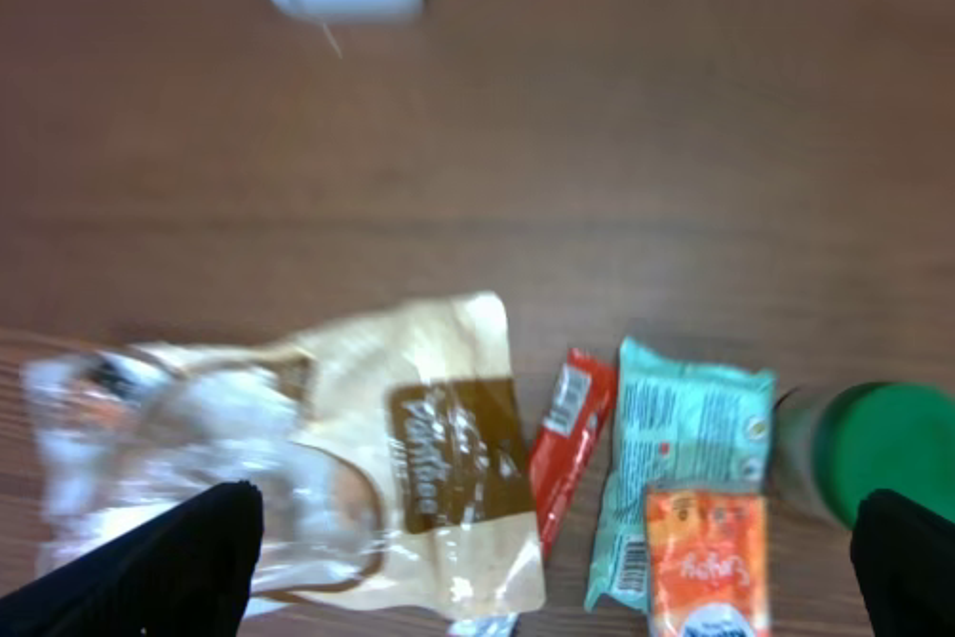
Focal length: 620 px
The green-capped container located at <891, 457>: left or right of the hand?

Easy: right.

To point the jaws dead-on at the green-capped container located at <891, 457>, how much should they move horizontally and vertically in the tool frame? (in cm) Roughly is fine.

The gripper should go 13 centimeters right and 9 centimeters down.

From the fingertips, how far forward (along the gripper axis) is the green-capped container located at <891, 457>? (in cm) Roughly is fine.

Approximately 12 centimeters.

